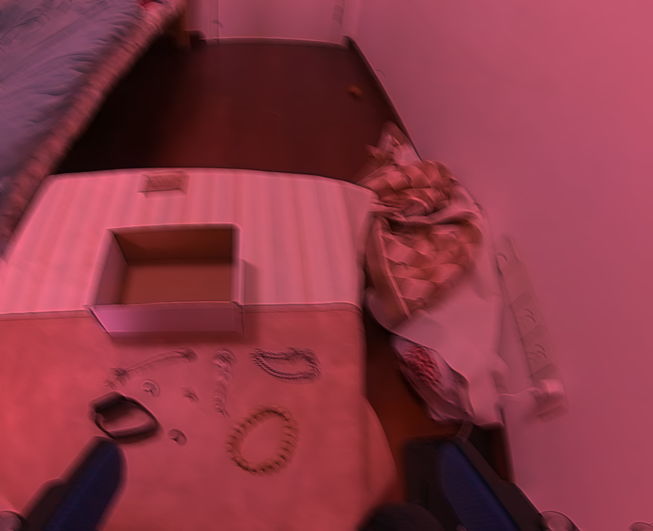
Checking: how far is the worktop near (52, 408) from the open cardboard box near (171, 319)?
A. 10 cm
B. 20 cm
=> B. 20 cm
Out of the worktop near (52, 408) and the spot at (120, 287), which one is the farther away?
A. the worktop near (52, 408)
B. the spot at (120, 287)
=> B. the spot at (120, 287)
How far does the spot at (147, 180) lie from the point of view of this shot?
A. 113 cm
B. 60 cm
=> B. 60 cm
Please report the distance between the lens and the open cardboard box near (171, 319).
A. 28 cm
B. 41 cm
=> B. 41 cm
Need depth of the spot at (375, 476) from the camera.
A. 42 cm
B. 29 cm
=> A. 42 cm
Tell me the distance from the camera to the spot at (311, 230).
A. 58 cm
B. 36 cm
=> A. 58 cm
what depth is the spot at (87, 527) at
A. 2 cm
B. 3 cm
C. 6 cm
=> C. 6 cm
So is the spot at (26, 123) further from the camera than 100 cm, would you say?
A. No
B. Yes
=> A. No
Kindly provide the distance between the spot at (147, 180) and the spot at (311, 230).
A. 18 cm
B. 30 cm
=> B. 30 cm
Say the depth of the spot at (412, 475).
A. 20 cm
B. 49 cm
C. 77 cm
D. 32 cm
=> C. 77 cm
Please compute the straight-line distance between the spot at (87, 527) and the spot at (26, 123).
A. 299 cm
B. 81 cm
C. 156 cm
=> B. 81 cm
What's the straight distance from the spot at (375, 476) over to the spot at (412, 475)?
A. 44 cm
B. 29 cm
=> A. 44 cm
